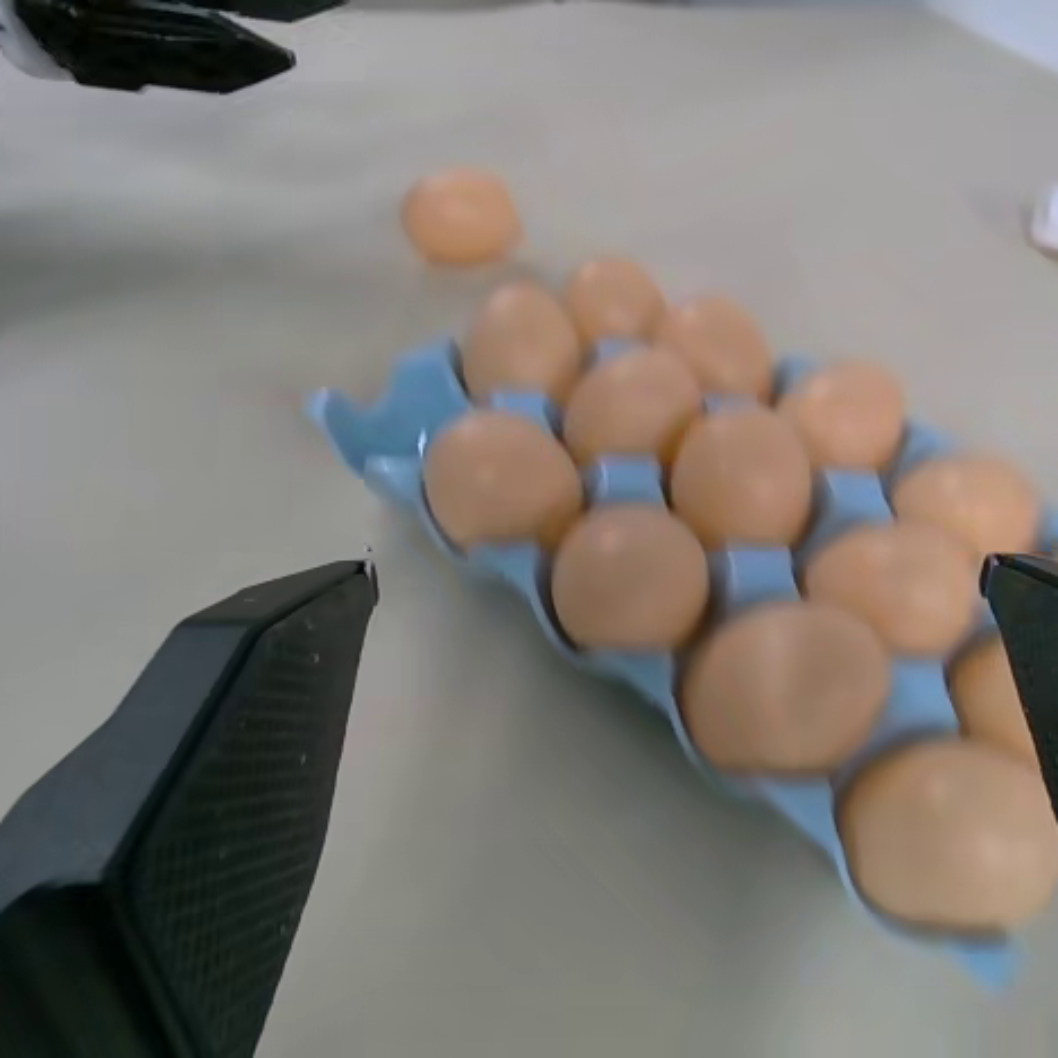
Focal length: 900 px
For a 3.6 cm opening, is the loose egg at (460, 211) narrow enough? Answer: no
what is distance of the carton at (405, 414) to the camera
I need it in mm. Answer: 290 mm
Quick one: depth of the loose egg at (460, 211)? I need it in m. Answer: 0.378 m
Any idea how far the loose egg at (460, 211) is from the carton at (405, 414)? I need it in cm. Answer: 13.0 cm
